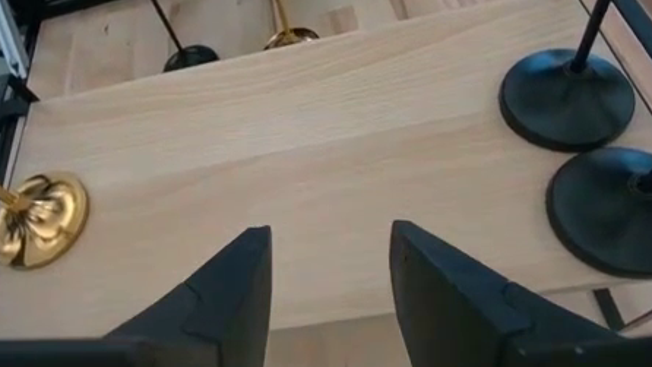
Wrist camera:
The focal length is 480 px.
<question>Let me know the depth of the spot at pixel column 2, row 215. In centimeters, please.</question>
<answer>About 28.5 centimeters</answer>
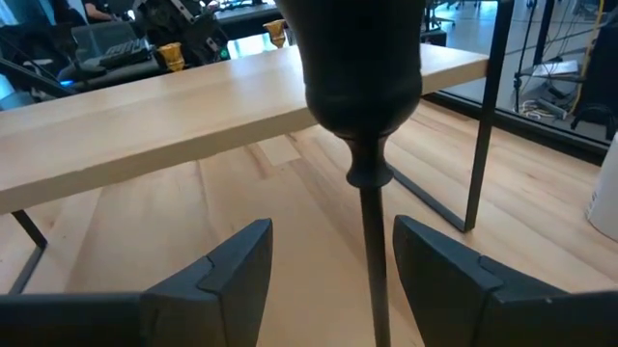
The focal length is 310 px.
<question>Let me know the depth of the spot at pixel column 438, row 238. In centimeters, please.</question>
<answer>About 8.6 centimeters</answer>
